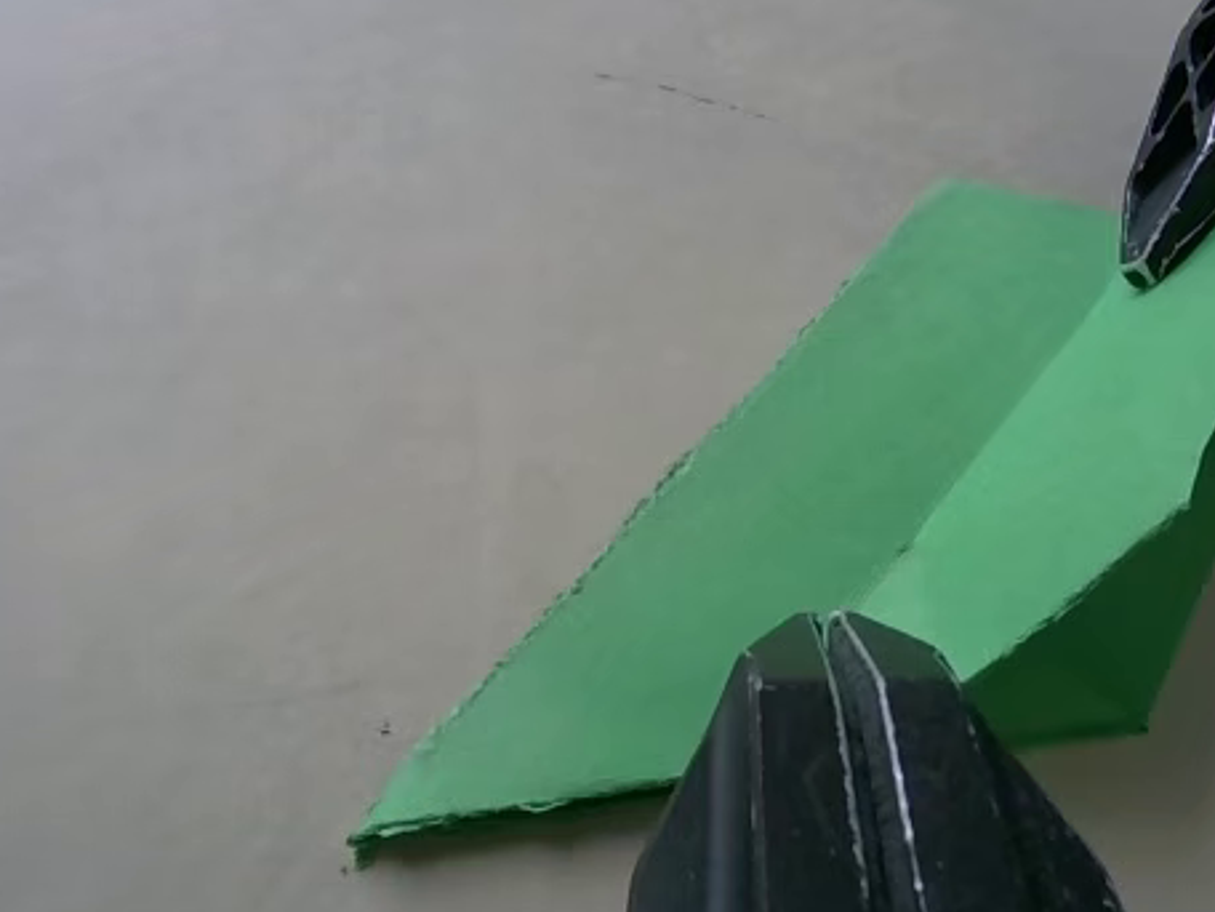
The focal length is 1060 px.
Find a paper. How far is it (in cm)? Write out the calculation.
Position in the image: (984, 436)
Opposite edges: (750, 394), (1113, 732)
Apparent size = sqrt((1113 - 750)^2 + (732 - 394)^2) = 496 px
Physical size ≈ 6.9 cm
Depth = focal length * physical size / apparent size = 1060 * 6.9 / 496 = 14.7 cm
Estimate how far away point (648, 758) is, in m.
0.119
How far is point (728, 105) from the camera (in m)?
0.185
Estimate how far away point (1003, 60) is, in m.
0.207
